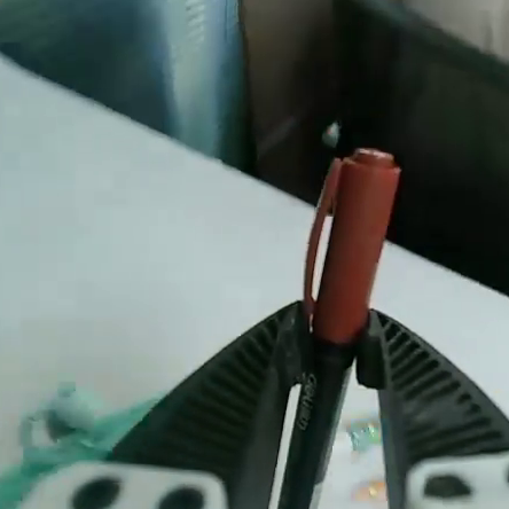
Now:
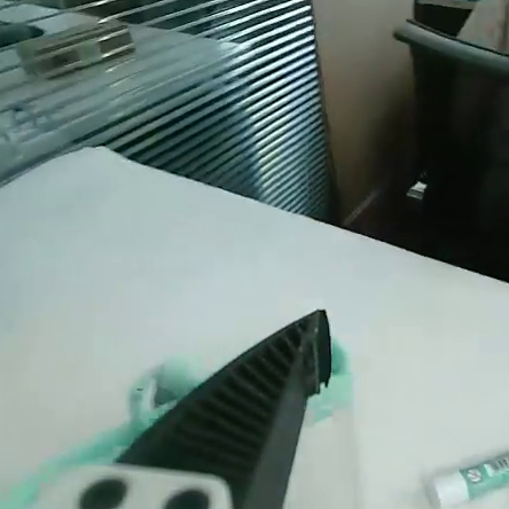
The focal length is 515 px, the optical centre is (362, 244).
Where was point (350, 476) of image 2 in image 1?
hidden
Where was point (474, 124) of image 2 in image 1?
[395, 82]
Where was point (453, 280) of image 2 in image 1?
hidden
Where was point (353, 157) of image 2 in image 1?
[273, 81]
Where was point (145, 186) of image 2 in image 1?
[38, 108]
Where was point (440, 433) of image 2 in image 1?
hidden
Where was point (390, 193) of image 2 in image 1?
[308, 120]
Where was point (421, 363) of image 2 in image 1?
hidden
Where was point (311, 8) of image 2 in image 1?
out of view
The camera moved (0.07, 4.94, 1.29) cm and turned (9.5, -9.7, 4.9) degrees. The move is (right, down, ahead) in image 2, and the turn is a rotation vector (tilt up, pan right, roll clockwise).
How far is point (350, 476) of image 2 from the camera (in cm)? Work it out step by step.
Same point in image 1: hidden, so can't triangulate
Depth ≈ 36.8 cm
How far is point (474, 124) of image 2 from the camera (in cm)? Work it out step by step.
Same point in image 1: (395, 82)
Lens distortion: small
Without the rotation = (395, 82) rotated by (-9.5, 9.7, -4.9) degrees = (471, 164)
Parallax in y = 164 − 124 = 40 px
Pixels from centre = 164 − 244 = -80 px
Depth = (focal length × move down − pixels from centre × move ahead) ÷ parallax = (515 × 4.94 − (-80) × 1.29) ÷ 40 = (2544.1 − (-103.2)) ÷ 40 = 2647.3 ÷ 40 = 66.2 cm
